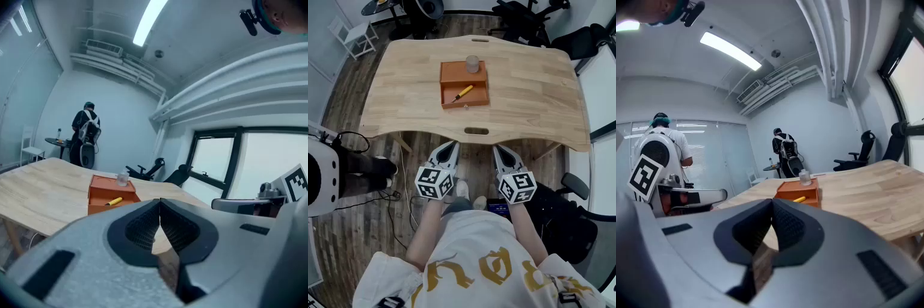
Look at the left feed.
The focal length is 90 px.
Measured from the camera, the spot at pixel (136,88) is 224 centimeters away.
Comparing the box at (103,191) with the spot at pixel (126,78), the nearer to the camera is the box at (103,191).
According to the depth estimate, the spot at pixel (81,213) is 25 centimeters from the camera.
